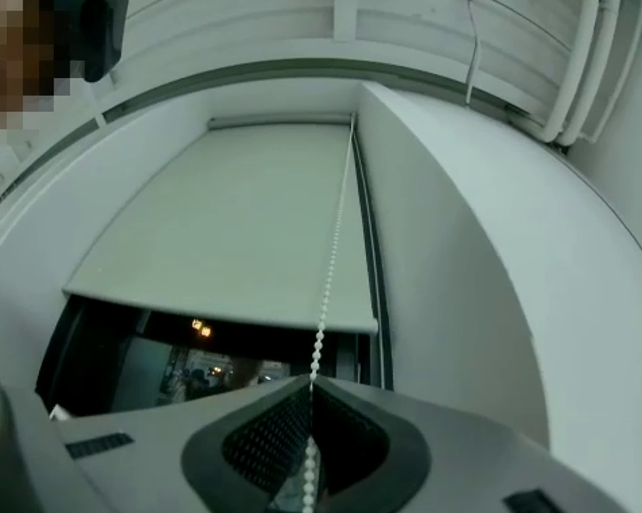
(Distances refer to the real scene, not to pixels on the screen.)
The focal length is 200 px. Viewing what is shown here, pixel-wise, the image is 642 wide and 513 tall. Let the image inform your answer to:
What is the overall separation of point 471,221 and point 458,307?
0.078 meters

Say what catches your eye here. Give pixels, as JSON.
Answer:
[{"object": "beads", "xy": [310, 466]}]

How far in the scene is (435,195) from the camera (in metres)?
0.224

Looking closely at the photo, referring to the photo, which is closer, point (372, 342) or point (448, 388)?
point (448, 388)

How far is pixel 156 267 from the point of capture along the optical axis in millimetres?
365

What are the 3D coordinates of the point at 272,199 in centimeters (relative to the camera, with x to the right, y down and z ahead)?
(-12.6, -15.0, 51.8)

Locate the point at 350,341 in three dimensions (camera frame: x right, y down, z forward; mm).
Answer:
(54, 149, 339)

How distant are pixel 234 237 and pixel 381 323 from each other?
0.347 m

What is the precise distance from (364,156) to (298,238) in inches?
18.33

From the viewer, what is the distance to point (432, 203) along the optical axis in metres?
0.230

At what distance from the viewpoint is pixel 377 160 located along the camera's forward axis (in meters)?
0.514

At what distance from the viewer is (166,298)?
320 millimetres

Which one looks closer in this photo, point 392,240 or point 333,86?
point 392,240

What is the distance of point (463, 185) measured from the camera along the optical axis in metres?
0.188

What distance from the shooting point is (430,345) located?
0.653 feet

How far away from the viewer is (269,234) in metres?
0.435

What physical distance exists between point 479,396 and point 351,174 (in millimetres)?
627

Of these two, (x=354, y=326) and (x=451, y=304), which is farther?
(x=354, y=326)
